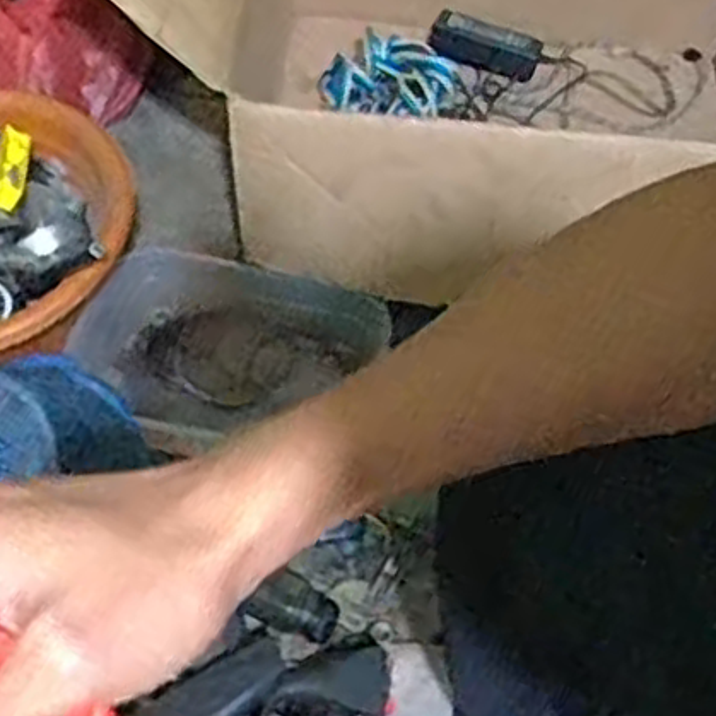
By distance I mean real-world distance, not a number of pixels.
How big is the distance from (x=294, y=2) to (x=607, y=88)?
34.0 centimetres

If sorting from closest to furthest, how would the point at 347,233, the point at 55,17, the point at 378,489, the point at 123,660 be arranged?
the point at 123,660 → the point at 378,489 → the point at 347,233 → the point at 55,17

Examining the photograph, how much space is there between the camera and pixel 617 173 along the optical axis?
78.0cm

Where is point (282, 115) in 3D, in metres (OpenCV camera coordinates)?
(-0.056, -0.181, 0.789)

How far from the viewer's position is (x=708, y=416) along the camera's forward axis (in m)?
0.36

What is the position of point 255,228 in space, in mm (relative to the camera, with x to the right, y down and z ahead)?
(-84, -107, 874)

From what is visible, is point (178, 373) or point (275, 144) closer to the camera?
point (275, 144)

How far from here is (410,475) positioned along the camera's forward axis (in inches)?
13.06

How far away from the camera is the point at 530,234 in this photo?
818 millimetres

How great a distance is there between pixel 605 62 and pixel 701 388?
0.82 m

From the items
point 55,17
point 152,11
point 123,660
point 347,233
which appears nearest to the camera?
point 123,660

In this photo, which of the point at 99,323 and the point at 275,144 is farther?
the point at 99,323

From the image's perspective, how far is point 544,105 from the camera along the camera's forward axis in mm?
1088

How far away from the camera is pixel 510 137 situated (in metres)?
0.77

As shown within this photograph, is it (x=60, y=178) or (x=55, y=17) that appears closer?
(x=60, y=178)

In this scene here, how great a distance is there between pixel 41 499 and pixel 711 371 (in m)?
0.21

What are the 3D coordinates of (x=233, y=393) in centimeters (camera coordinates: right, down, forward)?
(-10.4, 2.9, 89.8)

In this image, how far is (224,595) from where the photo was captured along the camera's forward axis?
0.974 ft

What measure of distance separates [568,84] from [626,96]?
60mm

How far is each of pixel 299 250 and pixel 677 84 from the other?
48.7cm

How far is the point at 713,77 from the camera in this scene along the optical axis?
109.6 cm

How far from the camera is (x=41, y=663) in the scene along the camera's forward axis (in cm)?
26.4

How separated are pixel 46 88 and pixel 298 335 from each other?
0.33 meters
